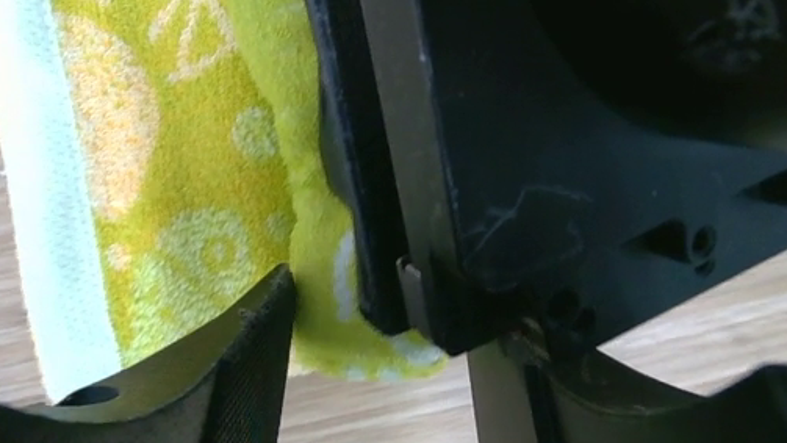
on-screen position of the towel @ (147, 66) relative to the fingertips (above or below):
above
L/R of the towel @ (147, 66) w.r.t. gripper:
left
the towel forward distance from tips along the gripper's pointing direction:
46 millimetres
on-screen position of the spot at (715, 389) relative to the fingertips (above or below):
below
